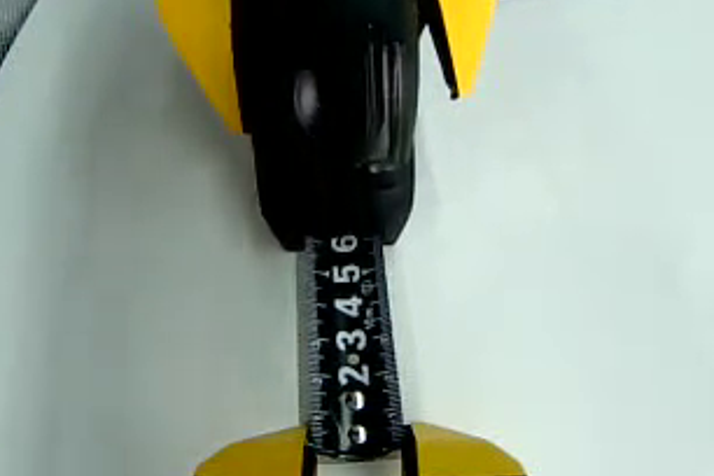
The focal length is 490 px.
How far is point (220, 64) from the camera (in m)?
0.13
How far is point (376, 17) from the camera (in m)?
0.10
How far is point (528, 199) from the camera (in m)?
0.16
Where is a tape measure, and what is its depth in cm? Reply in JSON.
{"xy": [358, 421], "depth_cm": 11.5}
